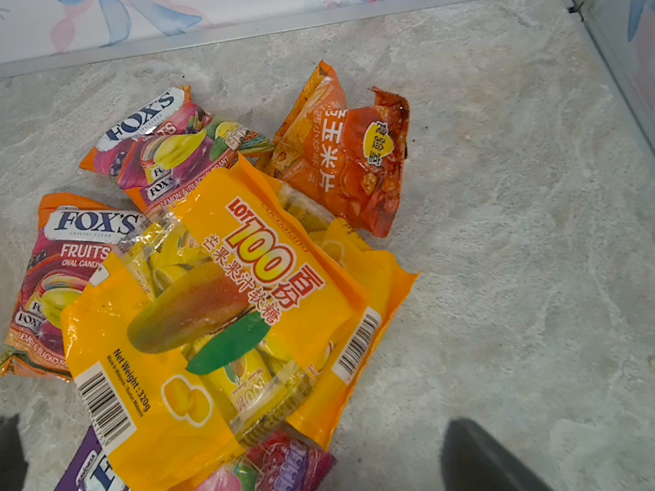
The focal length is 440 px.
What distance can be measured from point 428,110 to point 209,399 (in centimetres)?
31.9

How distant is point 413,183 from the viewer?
0.411 m

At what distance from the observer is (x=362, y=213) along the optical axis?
0.343m

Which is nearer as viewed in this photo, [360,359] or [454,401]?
[360,359]

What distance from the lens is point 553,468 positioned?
343 mm

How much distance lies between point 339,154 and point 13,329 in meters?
0.296

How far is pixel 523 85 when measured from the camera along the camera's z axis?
450 mm

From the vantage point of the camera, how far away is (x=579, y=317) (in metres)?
0.379

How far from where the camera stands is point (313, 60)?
0.454m

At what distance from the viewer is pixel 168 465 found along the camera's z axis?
0.776ft

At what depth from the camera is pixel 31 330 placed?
0.324m

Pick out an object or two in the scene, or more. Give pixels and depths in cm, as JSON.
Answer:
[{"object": "top yellow pack", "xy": [220, 303], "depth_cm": 27.0}]

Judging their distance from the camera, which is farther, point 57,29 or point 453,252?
point 57,29

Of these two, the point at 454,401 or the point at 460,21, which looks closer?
the point at 454,401

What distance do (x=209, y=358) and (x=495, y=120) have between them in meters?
0.330

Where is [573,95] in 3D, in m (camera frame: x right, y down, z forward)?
(0.216, -0.131, 0.447)

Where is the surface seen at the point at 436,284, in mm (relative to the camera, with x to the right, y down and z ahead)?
(80, 27, 381)

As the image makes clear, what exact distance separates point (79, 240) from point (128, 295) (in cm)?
10.5
